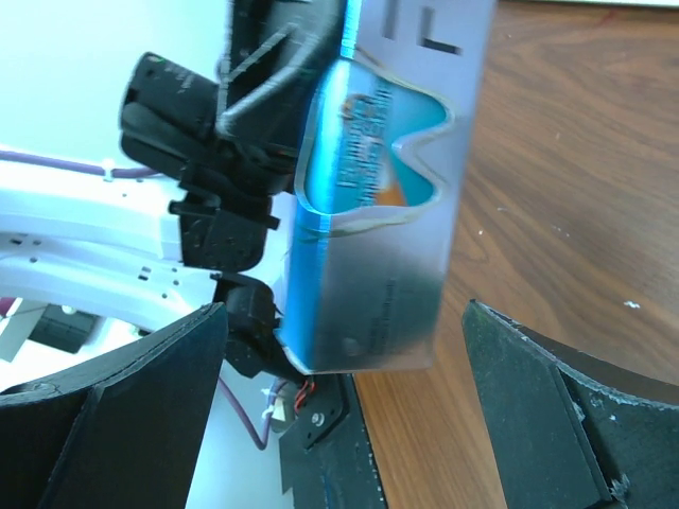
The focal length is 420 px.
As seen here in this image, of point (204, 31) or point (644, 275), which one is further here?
point (204, 31)

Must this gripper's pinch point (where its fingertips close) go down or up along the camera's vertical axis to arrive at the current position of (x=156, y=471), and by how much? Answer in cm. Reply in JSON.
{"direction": "down", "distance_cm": 3.1}

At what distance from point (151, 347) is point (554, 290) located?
0.885 feet

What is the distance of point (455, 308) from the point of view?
36.0cm

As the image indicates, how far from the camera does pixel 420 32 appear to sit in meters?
0.13

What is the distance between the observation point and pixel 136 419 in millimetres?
87

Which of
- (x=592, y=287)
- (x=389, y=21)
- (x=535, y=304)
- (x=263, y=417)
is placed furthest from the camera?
(x=263, y=417)

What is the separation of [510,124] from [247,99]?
328mm

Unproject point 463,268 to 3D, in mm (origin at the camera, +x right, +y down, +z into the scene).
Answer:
(103, 7, 375)

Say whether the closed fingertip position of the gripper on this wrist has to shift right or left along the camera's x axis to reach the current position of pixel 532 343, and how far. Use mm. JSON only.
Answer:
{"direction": "right", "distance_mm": 46}

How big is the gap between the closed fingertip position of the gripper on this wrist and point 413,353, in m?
0.03

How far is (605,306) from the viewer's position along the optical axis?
0.842 feet

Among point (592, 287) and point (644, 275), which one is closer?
point (644, 275)

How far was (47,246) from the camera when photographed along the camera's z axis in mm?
350

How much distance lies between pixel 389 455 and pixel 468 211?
234 millimetres

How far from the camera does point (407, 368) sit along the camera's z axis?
0.15 m

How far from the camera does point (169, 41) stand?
54.3 cm

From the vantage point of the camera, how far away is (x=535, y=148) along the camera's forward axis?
14.60 inches

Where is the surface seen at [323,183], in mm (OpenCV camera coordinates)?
(-8, -25, 134)

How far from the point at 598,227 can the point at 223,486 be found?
1.668ft

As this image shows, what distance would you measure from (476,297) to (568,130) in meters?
0.16

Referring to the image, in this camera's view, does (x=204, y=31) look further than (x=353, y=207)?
Yes

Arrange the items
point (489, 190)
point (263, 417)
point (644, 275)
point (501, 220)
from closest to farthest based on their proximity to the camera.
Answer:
point (644, 275) < point (501, 220) < point (489, 190) < point (263, 417)

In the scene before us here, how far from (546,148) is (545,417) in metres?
0.33

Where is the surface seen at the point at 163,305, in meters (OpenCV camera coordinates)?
(-0.169, 0.041, 0.381)

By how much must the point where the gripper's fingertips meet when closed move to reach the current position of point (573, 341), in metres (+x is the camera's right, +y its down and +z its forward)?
(0.144, 0.033, 0.113)

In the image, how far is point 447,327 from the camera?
35.8 cm
